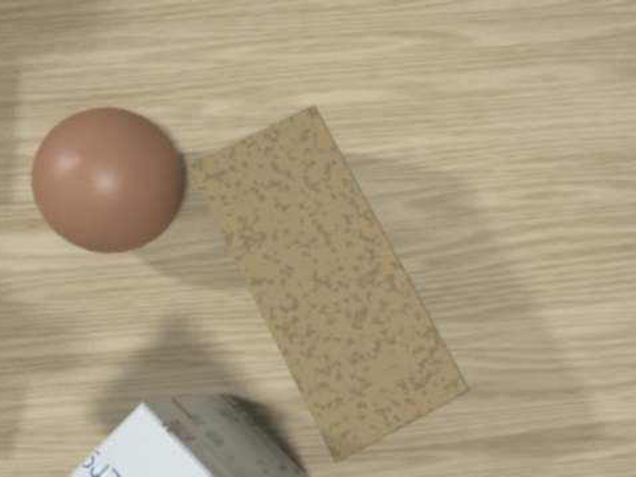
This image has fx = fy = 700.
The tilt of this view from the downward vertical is 12 degrees.
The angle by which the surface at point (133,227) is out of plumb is 25 degrees.
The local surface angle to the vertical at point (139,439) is 90 degrees.
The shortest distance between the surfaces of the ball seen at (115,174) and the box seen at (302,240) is 0.007m.
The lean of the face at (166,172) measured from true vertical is 27 degrees.
